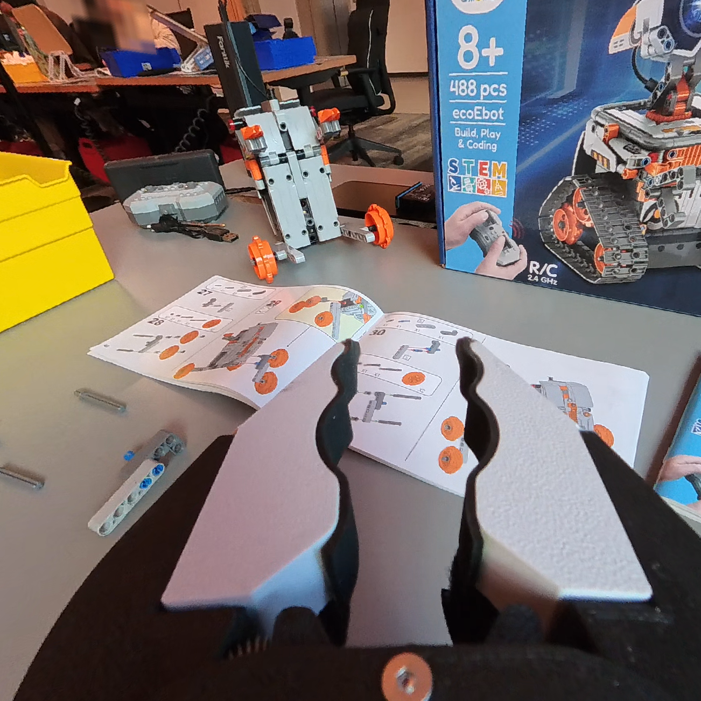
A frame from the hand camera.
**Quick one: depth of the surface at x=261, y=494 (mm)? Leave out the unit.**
81

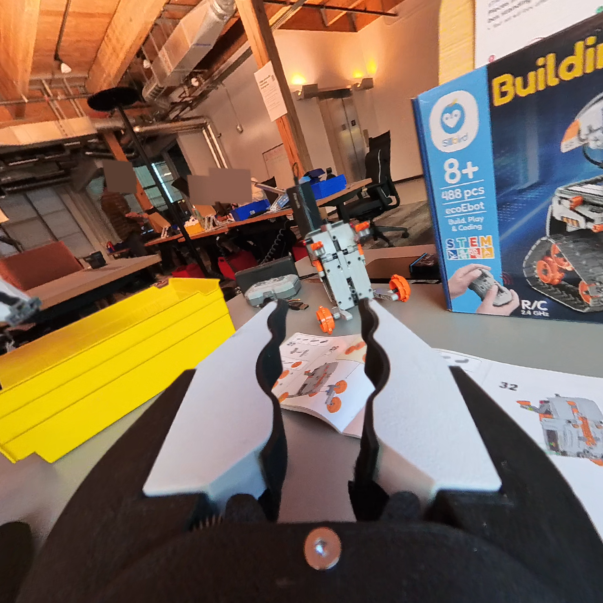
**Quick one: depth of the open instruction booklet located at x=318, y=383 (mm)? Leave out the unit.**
304

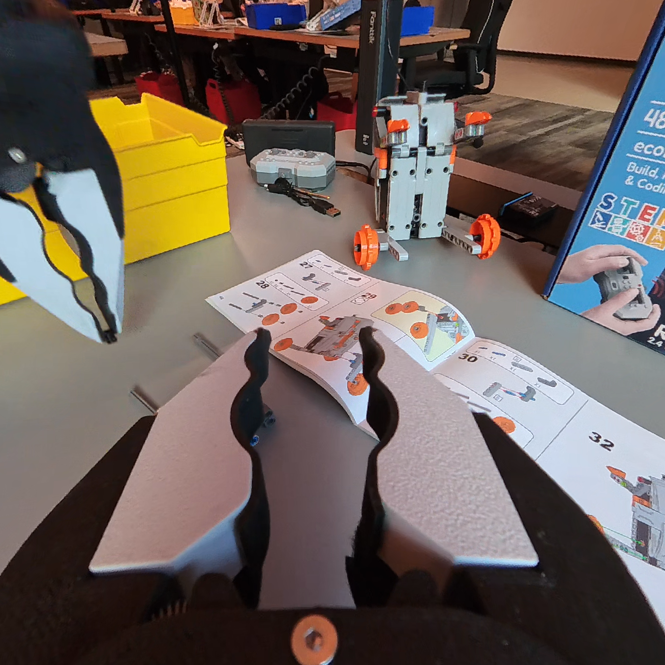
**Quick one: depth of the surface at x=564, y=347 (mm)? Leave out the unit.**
293

